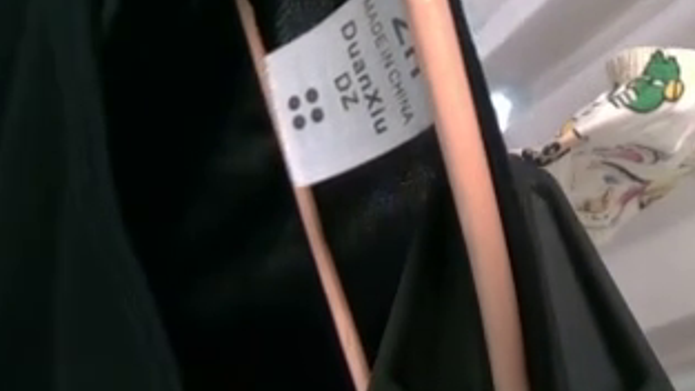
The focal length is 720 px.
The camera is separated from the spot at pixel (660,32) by 112.4 centimeters.
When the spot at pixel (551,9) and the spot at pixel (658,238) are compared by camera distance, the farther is the spot at pixel (551,9).
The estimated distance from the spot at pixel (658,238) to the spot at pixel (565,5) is 48.9 centimeters.
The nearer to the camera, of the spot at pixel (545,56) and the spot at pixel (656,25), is the spot at pixel (656,25).
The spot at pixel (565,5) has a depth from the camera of 130.9 centimeters.
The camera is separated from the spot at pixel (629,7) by 118.5 centimeters.
